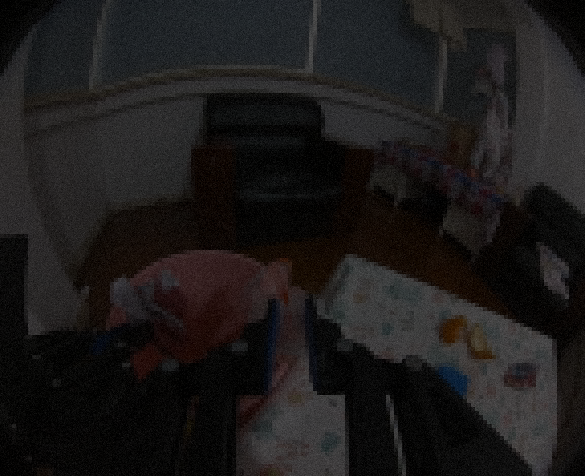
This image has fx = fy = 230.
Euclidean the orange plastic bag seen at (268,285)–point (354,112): 1.924 metres
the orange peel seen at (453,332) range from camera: 0.233 metres
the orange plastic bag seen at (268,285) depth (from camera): 0.157 metres
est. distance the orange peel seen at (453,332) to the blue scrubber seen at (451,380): 0.072 metres
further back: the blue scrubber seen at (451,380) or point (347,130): point (347,130)
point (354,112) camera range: 1.586 metres
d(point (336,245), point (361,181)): 0.387 metres
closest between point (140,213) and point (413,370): point (413,370)
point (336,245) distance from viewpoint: 1.272 metres
